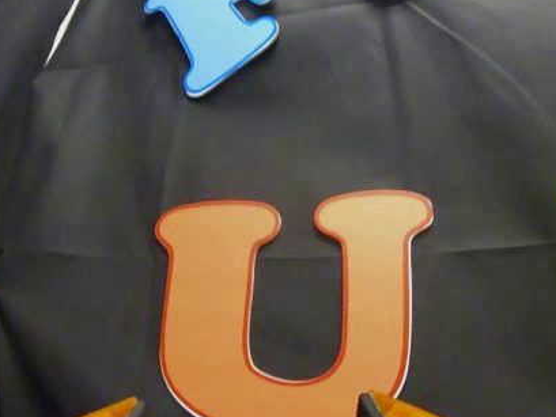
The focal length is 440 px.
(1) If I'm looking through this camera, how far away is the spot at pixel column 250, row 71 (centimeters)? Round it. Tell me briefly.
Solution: The camera is 53 cm from the spot at pixel column 250, row 71.
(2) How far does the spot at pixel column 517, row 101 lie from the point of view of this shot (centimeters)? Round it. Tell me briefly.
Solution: It's 38 cm away.
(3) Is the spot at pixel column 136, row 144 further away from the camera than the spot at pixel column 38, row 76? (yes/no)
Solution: no
